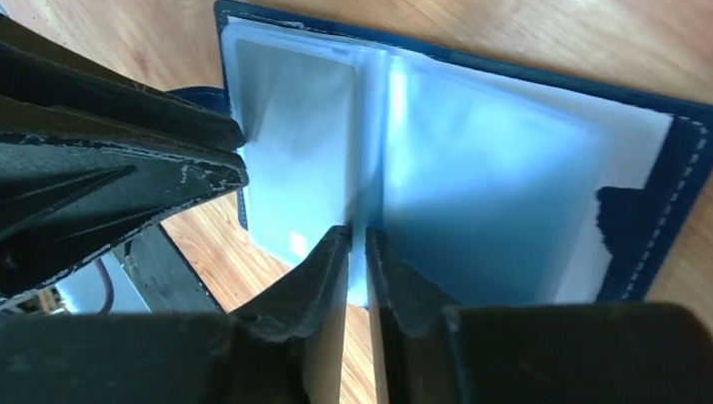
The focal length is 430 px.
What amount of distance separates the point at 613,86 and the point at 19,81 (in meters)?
0.151

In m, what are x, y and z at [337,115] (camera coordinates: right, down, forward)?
(-0.006, -0.027, 0.132)

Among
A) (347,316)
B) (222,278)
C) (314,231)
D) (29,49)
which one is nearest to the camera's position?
(29,49)

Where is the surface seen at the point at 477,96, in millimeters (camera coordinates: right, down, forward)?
(30, -26, 104)

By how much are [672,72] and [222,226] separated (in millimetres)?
212

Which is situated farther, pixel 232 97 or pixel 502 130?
pixel 232 97

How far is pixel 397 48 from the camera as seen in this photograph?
11.5 cm

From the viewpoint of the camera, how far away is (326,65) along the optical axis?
12.7cm

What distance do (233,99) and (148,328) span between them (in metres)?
0.140

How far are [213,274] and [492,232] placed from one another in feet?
0.677

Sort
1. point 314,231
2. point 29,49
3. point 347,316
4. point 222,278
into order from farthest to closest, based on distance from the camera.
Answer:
point 222,278 > point 347,316 > point 314,231 > point 29,49

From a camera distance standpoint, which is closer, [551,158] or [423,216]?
[551,158]

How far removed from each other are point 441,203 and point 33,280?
0.419 ft

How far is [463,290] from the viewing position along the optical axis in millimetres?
128

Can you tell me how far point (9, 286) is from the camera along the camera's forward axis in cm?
13.1

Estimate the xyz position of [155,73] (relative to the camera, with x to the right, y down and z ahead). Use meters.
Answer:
(-0.107, -0.069, 0.227)

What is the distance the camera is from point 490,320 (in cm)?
3.4

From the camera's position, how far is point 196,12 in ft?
0.591

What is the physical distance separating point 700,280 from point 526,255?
0.036 m

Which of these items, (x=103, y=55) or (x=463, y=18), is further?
(x=103, y=55)

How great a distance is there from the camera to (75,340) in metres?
0.033

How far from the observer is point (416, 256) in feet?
0.442

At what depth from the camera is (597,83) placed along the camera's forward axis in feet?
0.290
